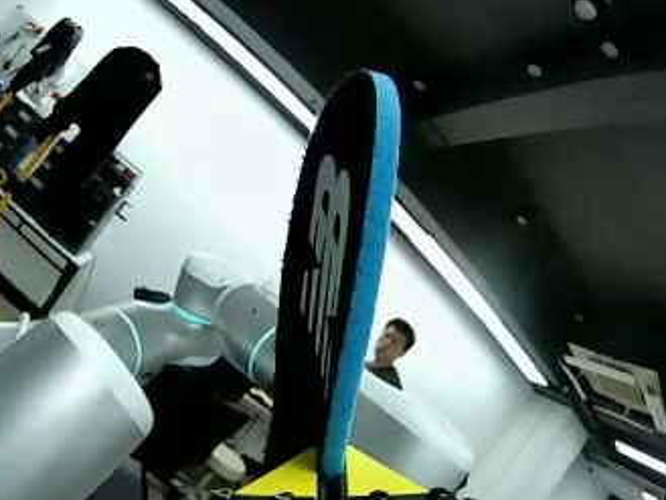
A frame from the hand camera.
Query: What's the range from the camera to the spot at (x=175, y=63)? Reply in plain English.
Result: The camera sees the spot at (x=175, y=63) at a depth of 289 centimetres.
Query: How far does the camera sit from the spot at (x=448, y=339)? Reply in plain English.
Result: The camera sees the spot at (x=448, y=339) at a depth of 385 centimetres.
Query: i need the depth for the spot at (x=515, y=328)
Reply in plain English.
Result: From where the picture was taken, the spot at (x=515, y=328) is about 378 centimetres away.
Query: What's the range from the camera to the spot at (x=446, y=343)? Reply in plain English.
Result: The distance from the camera to the spot at (x=446, y=343) is 385 centimetres.
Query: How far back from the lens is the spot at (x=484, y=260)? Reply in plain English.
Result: The z-distance from the camera to the spot at (x=484, y=260) is 358 centimetres.
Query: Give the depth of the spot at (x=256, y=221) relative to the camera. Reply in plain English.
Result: Measured from the camera, the spot at (x=256, y=221) is 321 centimetres away.
